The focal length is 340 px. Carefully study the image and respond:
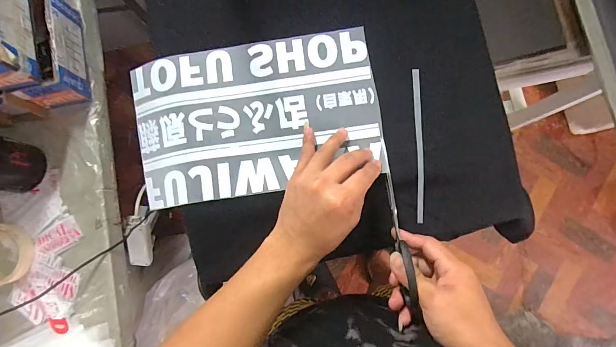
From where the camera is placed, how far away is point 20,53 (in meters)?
0.451

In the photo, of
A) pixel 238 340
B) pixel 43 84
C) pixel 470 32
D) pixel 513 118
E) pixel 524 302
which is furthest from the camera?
pixel 524 302

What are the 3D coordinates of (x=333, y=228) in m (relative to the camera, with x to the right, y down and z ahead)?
(0.025, 0.053, 0.330)

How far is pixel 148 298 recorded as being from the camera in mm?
865

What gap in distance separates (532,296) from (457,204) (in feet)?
3.762

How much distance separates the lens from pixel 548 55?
49.7cm

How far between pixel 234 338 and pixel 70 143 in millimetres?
462

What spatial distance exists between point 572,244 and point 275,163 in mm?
1380

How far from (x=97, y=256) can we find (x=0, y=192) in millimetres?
184

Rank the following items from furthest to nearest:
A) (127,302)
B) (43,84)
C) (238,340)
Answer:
(127,302) → (43,84) → (238,340)

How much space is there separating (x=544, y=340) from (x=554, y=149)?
0.717 meters

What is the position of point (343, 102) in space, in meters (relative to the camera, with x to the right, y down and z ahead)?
(0.043, -0.086, 0.409)

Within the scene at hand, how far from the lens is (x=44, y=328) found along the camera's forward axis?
1.766 feet

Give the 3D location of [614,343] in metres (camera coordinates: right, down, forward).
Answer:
(1.101, 0.608, 1.218)

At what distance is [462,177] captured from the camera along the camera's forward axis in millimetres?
398

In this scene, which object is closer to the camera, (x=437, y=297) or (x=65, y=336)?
(x=437, y=297)

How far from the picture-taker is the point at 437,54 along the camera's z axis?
409 millimetres

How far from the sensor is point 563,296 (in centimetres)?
127.7

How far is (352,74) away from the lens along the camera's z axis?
0.413m

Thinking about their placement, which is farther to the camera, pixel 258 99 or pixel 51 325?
pixel 51 325

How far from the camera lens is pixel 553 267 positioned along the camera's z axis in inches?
50.41

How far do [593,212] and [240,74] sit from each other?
1.441 meters

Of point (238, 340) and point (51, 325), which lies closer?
point (238, 340)
